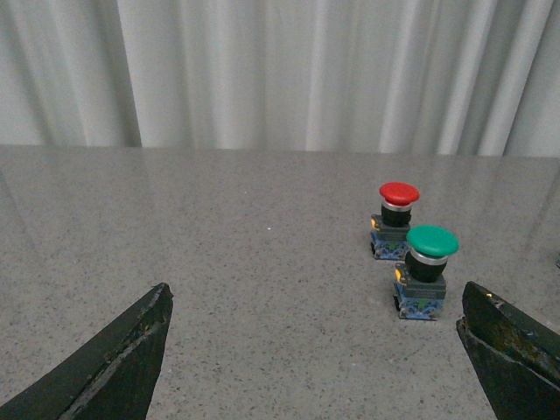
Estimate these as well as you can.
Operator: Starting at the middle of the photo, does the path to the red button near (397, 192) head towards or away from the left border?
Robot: Away from.
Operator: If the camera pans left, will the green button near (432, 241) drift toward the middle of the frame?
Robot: No.
